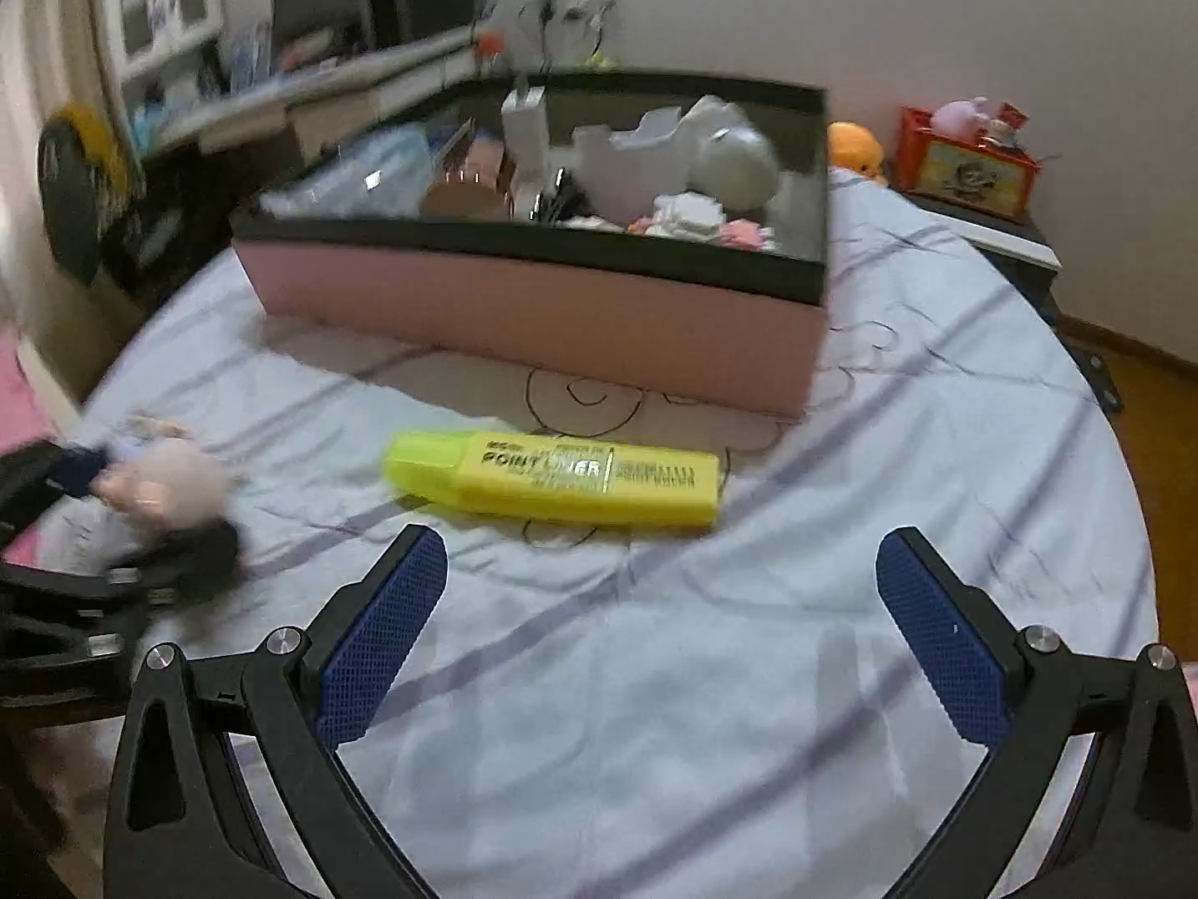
Question: Would you mind estimating how wide the yellow highlighter is? Roughly is fine.
Answer: Approximately 1 inch.

Question: The orange plush or the yellow highlighter, farther from camera?
Answer: The orange plush.

